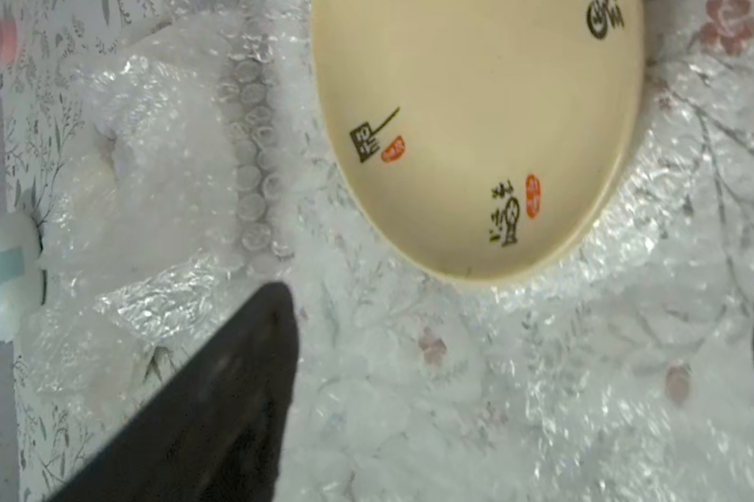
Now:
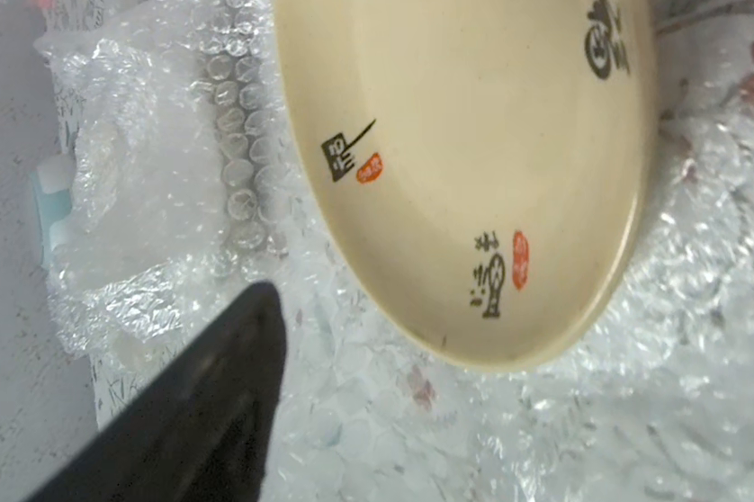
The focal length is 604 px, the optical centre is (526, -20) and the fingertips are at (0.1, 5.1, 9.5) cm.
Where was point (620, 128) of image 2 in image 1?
[616, 74]
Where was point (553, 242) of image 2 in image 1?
[561, 176]
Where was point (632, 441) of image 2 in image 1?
[623, 331]
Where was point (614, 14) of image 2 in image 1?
out of view
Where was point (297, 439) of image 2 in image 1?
[309, 432]
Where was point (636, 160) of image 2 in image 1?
[629, 97]
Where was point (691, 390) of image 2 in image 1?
[670, 271]
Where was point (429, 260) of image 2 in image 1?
[451, 214]
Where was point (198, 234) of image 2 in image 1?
[208, 238]
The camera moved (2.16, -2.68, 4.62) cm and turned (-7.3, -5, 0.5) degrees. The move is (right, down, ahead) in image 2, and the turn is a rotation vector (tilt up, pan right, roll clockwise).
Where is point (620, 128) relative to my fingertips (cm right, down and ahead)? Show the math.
In image 1: (616, 74)
Lens distortion: small
With the camera's turn undone = (616, 74) rotated by (7.3, 5, -0.5) degrees = (670, -4)
Disparity in y = -4 - 128 = -132 px
Pixels from centre = -4 - (-20) = 16 px
Depth = (focal length * move down - pixels from centre * move ahead) / disparity = (604 * (-2.68) - 16 * 4.62) / (-132) = (-1618.72 - 73.92) / (-132) = -1692.64 / (-132) = 12.8 cm
Right of the camera ≈ 2.0 cm
Down from the camera ≈ 2.9 cm
From the fingertips = (right, down, depth) - fingertips = (2.0, 2.9, 12.8) - (0.1, 5.1, 9.5) = (1.9, -2.2, 3.3) cm
Is that point where the fingertips would close? no
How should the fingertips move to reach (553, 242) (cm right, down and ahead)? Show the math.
In image 1: (561, 176)
Lens distortion: small
With the camera's turn undone = (561, 176) rotated by (7.3, 5, -0.5) degrees = (614, 95)
Disparity in y = 95 - 242 = -147 px
Pixels from centre = 95 - (-20) = 115 px
Depth = (focal length * move down - pixels from centre * move ahead) / disparity = (604 * (-2.68) - 115 * 4.62) / (-147) = (-1618.72 - 531.3) / (-147) = -2150.02 / (-147) = 14.6 cm
Right of the camera ≈ 0.7 cm
Down from the camera ≈ 5.9 cm
From the fingertips = (right, down, depth) - fingertips = (0.7, 5.9, 14.6) - (0.1, 5.1, 9.5) = (0.6, 0.8, 5.1) cm
Is that point where the fingertips would close? no
